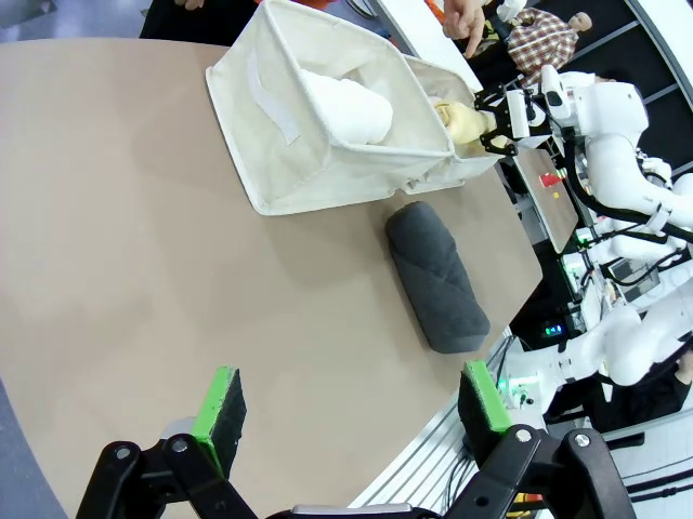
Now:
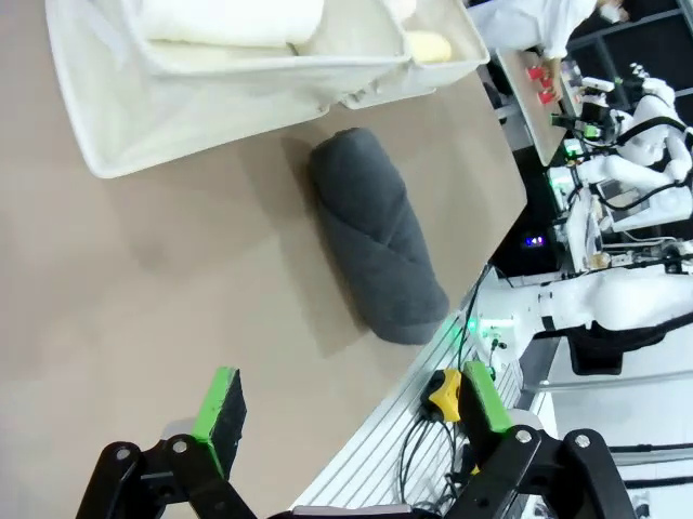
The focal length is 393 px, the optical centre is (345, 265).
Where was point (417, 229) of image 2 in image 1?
[463, 271]
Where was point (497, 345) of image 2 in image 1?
[525, 400]
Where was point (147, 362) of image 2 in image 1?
[288, 340]
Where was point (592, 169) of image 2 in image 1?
[602, 250]
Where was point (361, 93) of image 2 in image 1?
[416, 181]
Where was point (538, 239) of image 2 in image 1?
[557, 328]
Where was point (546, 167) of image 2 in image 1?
[559, 254]
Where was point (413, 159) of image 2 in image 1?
[451, 234]
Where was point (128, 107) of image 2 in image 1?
[297, 166]
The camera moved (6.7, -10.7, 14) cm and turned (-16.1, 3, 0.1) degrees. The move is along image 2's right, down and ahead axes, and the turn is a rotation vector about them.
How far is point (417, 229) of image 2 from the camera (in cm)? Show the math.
In image 1: (463, 271)
Lens distortion: small
Corrected for the turn = (463, 271) rotated by (16.1, -3, -0.1) degrees = (444, 159)
Shift in y = 159 − 229 = -70 px
Pixels from centre = 159 − 265 = -106 px
Depth = (focal length × move down − pixels from centre × move ahead) / shift = (393 × (-10.7) − (-106) × 14) / (-70) = (-4205.1 − (-1484)) / (-70) = -2721.1 / (-70) = 38.9 cm
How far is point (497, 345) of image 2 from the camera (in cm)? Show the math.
In image 1: (525, 400)
Lens distortion: too large to triangulate
Depth by eye ≈ 89.5 cm
